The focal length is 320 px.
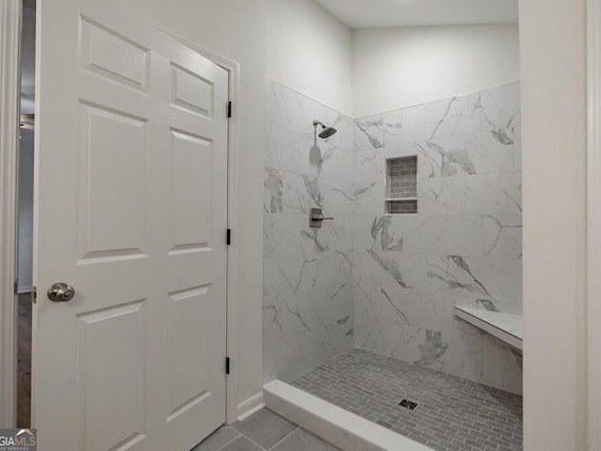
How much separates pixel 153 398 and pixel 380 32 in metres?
3.22

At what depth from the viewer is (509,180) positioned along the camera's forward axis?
223 centimetres

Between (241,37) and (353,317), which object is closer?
(241,37)

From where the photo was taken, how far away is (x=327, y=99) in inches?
110

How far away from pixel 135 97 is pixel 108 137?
23 centimetres

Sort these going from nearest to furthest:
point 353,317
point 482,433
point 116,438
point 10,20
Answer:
point 10,20 < point 116,438 < point 482,433 < point 353,317

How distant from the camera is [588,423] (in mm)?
947

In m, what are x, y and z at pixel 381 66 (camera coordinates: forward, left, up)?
(2.88, -0.73, 1.43)

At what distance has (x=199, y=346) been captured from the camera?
1720 millimetres

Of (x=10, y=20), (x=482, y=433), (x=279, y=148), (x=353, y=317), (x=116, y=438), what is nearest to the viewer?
(x=10, y=20)

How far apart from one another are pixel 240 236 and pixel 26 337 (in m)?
2.47

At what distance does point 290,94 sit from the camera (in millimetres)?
2426

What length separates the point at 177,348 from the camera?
161 cm

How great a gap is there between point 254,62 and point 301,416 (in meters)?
2.20

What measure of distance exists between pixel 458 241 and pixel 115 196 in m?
2.29

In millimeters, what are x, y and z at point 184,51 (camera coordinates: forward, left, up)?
(1631, 582, 874)

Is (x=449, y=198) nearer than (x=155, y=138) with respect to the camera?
No

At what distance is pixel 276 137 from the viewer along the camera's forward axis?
230 cm

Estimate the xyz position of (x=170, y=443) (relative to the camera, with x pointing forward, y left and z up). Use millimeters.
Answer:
(1575, 627, -1053)

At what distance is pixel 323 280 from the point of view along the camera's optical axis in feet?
8.94

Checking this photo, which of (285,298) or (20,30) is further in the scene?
(285,298)

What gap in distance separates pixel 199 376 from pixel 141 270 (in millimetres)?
675

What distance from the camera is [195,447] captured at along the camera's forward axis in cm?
171
